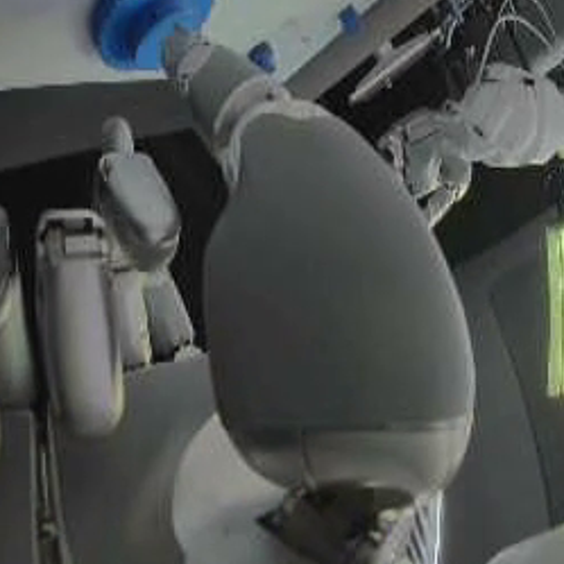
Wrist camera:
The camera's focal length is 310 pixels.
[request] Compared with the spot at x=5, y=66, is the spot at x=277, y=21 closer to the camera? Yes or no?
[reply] No
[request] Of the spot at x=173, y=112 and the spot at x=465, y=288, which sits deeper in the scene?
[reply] The spot at x=465, y=288.
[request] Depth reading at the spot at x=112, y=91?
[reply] That's 162 millimetres.
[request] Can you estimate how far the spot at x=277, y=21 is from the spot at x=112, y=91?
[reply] approx 137 millimetres
